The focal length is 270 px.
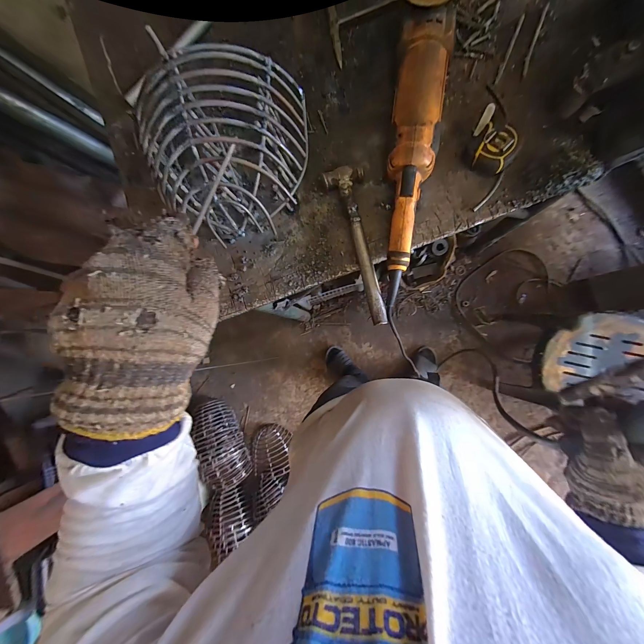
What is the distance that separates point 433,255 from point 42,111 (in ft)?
4.67

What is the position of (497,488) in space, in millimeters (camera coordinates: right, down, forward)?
(144, 137, 225)

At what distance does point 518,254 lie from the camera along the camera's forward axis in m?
1.17

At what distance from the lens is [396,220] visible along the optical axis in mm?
371

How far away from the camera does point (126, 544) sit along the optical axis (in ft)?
0.68

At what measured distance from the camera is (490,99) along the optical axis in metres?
0.39

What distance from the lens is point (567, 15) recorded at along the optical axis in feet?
1.23

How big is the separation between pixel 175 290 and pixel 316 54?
18.99 inches

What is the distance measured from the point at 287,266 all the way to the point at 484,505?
1.184 feet

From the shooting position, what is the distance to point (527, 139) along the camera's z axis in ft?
1.24

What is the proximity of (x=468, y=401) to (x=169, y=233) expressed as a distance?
1.34m

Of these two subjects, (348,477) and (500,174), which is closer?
(348,477)

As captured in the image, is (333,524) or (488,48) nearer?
(333,524)

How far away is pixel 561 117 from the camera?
369 mm

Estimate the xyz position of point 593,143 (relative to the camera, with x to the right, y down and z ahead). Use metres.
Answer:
(0.358, -0.235, 0.361)

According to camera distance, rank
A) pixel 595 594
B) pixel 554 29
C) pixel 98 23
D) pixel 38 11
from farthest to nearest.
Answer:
1. pixel 38 11
2. pixel 98 23
3. pixel 554 29
4. pixel 595 594

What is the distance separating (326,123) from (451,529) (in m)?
0.52

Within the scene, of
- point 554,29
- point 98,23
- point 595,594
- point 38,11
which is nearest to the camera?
point 595,594

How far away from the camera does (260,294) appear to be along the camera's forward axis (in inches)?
16.91

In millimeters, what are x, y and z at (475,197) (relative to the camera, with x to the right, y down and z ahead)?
(218, -177, 389)

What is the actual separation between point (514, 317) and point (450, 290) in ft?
0.91

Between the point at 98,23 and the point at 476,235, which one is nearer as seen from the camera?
the point at 98,23

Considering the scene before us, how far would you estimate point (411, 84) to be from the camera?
0.35 meters
